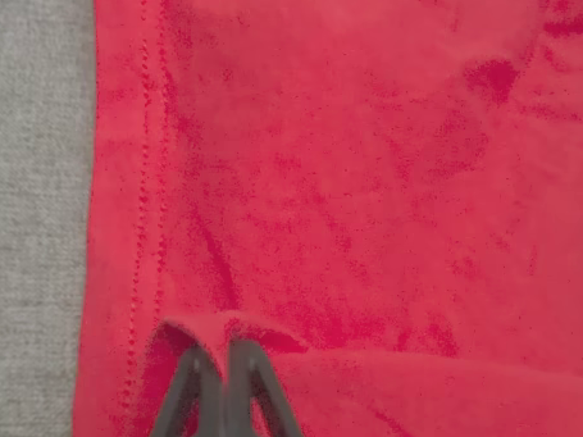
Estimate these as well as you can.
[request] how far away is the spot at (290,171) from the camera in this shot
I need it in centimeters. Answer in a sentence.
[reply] The distance between the lens and the spot at (290,171) is 14.8cm.
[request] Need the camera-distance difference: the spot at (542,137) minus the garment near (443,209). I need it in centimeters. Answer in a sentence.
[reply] The spot at (542,137) is more remote from the camera than the garment near (443,209) by 2.6cm.
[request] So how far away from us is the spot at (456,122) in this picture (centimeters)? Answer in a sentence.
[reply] The distance from the camera to the spot at (456,122) is 17.4cm.
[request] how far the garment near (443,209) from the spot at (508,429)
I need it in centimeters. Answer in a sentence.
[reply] In the real scene, the garment near (443,209) and the spot at (508,429) are separated by 5.9cm, point to point.
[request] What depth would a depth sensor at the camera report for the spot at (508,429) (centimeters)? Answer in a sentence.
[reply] The distance between the camera and the spot at (508,429) comes out to 13.2cm.
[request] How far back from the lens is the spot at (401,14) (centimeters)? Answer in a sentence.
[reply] In this image, the depth of the spot at (401,14) is roughly 17.8cm.
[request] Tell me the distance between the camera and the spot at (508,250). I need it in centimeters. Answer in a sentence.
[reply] The spot at (508,250) lies at roughly 16.8cm from the camera.
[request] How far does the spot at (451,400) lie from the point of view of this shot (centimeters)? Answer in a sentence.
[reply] In this image, the depth of the spot at (451,400) is roughly 13.0cm.
